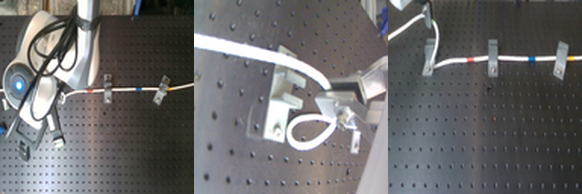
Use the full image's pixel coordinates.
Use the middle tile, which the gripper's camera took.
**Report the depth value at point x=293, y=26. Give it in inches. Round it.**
8in

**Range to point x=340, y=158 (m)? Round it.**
0.28m

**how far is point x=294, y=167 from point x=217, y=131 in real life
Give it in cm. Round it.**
11cm

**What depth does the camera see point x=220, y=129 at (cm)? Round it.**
15cm

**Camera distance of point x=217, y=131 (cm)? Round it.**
15cm

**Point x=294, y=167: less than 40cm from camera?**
yep

